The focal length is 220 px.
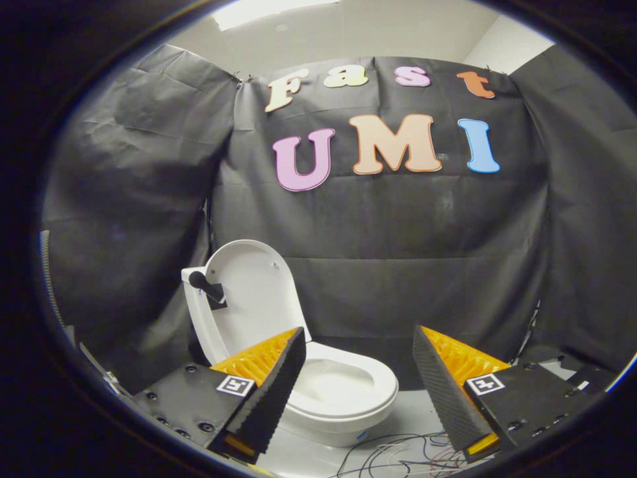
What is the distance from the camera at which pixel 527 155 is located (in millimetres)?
521

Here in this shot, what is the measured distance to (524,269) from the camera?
0.55m

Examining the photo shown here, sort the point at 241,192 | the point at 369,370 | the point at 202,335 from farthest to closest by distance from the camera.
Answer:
the point at 241,192 → the point at 202,335 → the point at 369,370

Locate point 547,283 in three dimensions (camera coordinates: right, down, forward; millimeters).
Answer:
(912, 202, 489)

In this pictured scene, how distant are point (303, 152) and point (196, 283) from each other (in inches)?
29.46

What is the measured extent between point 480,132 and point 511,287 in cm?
73.9

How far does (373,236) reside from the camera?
0.80m

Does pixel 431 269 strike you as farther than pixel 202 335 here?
Yes

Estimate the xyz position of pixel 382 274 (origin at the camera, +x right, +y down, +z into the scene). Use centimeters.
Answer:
(23.6, 15.3, 77.6)

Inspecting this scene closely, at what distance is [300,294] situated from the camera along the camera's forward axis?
0.90 meters

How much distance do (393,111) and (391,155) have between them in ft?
0.79

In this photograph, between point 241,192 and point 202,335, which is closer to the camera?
point 202,335

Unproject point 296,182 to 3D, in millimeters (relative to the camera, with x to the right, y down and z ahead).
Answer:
(-105, -282, 920)

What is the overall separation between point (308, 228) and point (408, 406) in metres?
0.92

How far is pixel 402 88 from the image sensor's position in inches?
26.91

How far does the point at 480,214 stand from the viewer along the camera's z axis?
2.066ft

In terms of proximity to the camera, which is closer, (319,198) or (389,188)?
(389,188)

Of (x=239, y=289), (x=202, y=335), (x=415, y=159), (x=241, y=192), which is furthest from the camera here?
(x=241, y=192)

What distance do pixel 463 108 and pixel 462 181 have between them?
41.4cm

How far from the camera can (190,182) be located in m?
0.86

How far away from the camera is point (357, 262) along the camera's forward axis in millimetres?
817

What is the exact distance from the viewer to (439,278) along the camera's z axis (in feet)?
2.30

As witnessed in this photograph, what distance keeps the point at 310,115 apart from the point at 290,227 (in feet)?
1.97
